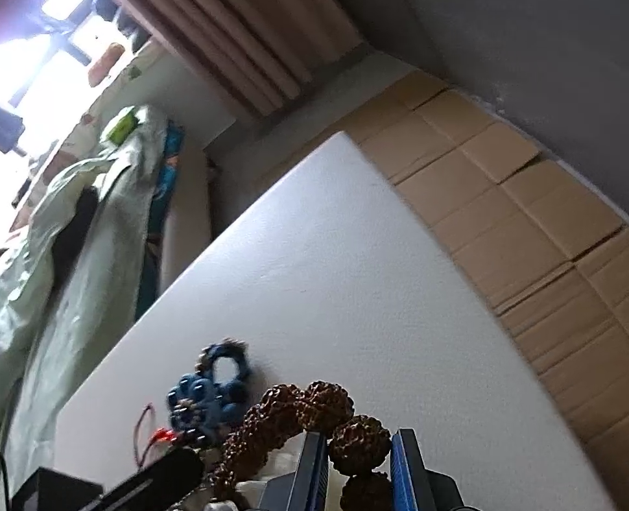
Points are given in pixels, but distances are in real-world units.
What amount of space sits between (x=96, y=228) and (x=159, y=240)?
0.553 ft

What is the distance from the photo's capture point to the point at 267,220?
0.903ft

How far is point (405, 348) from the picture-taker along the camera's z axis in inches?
5.93

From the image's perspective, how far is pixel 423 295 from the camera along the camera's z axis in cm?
15.9

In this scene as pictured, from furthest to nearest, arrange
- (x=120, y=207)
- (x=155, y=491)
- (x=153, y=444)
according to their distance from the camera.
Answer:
(x=120, y=207)
(x=153, y=444)
(x=155, y=491)

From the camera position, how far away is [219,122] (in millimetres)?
1641

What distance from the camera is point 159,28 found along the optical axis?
3.996 ft

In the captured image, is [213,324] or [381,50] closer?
[213,324]

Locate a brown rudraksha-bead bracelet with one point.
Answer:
(344,460)

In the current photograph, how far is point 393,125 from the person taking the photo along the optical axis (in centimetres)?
108.2

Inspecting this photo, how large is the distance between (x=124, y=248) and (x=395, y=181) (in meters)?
0.611

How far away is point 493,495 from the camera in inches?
3.84

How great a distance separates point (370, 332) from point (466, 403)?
5.5 centimetres

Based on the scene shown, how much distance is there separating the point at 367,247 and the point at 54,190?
843 mm

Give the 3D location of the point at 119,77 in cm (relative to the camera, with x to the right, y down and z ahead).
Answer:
(-80.1, -77.2, 139.9)

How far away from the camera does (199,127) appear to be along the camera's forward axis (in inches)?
64.17

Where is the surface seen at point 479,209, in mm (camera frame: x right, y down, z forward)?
(312, -100, 725)

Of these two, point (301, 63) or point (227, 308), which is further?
point (301, 63)
